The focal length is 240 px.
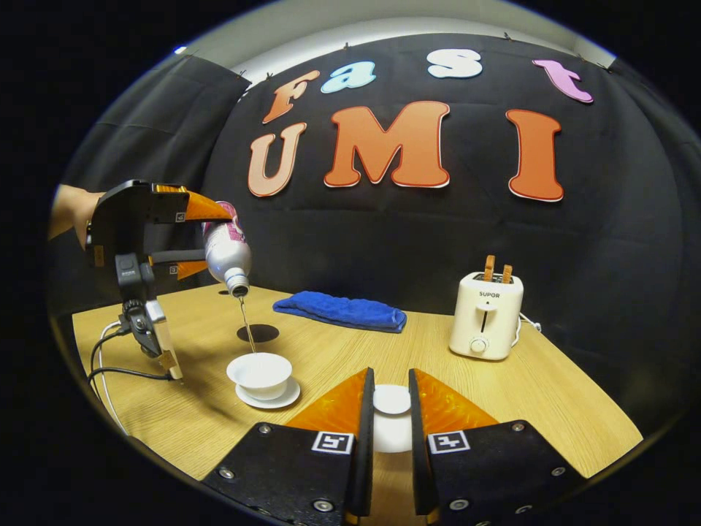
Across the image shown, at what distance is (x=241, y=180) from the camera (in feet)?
2.946

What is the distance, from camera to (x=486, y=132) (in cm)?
42.9

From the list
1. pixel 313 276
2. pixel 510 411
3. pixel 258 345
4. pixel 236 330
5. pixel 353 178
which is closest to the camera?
pixel 510 411

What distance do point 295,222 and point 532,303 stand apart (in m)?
0.782

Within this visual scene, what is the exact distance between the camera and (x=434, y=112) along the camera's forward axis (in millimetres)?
489

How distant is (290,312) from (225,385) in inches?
14.23

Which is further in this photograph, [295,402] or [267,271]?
[267,271]

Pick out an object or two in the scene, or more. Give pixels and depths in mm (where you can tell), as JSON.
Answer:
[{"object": "water bottle", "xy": [226, 252]}, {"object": "lid", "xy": [393, 399]}, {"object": "teacup", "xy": [259, 371], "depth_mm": 255}]

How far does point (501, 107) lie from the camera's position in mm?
385

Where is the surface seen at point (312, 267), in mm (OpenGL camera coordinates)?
(-126, -17, -767)

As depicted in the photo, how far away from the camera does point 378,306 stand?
0.651m

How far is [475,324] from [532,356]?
165 millimetres

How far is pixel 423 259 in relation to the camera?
597 mm

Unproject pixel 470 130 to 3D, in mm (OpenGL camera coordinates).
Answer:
(291, 398, -450)

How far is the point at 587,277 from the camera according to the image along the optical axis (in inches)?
13.89

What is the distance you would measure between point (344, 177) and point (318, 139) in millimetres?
213

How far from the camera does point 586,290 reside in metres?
0.356

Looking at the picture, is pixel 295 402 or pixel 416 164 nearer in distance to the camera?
pixel 295 402
